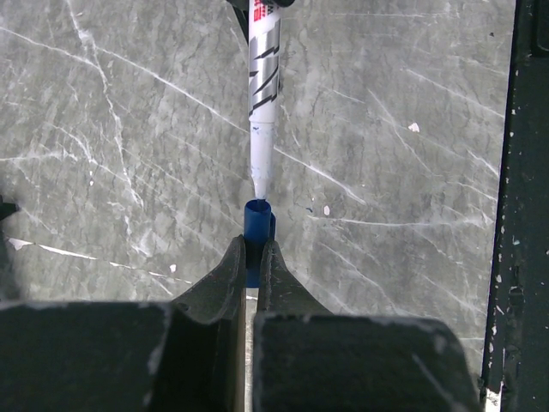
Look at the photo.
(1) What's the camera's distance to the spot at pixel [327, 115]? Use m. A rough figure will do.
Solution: 0.31
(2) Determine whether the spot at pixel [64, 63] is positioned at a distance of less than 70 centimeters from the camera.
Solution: Yes
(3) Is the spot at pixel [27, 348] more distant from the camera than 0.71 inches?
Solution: Yes
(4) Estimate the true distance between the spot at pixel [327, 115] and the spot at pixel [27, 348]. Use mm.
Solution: 301
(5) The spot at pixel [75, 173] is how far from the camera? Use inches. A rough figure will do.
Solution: 13
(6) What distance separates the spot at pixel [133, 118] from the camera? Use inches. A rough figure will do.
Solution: 13
